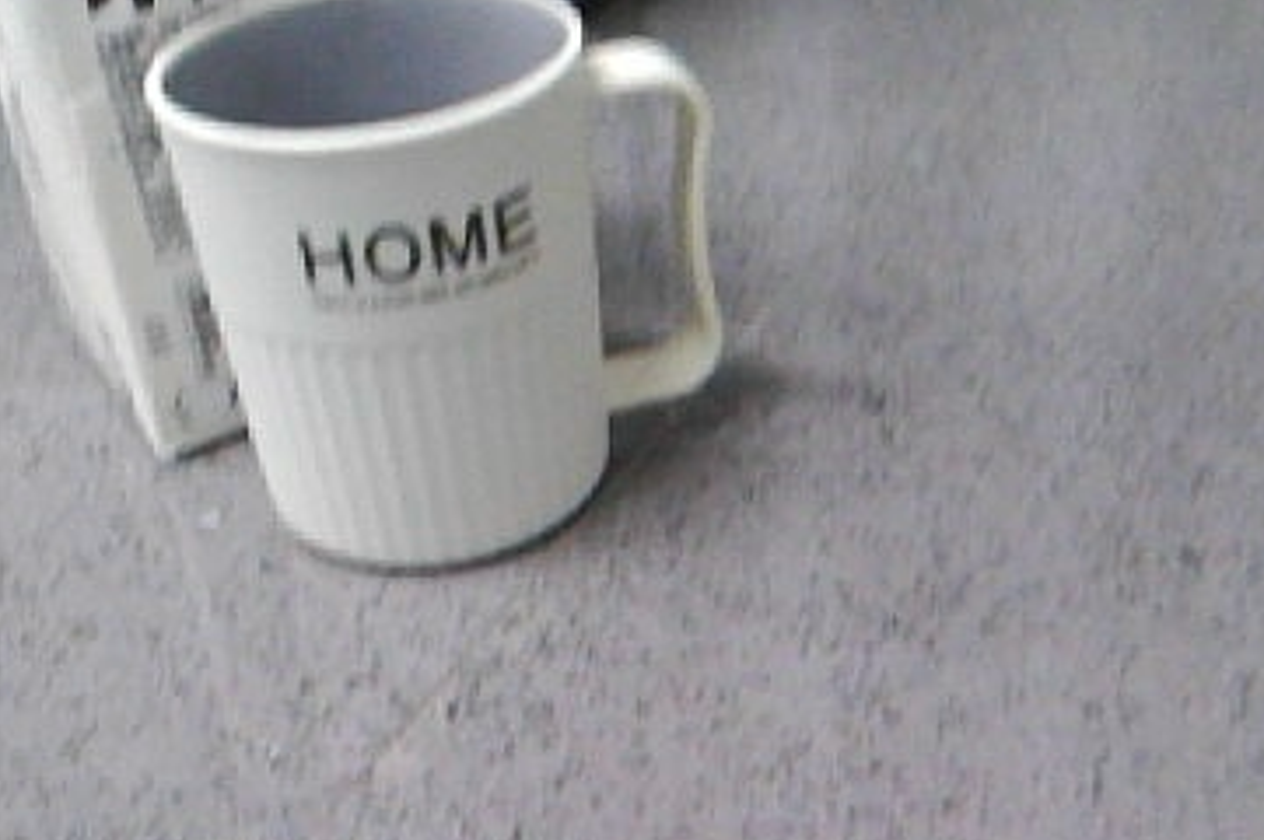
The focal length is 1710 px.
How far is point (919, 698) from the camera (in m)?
0.318
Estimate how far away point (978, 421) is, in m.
0.390
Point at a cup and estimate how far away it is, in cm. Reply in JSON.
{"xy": [379, 134], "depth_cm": 28.5}
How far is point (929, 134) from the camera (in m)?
0.514
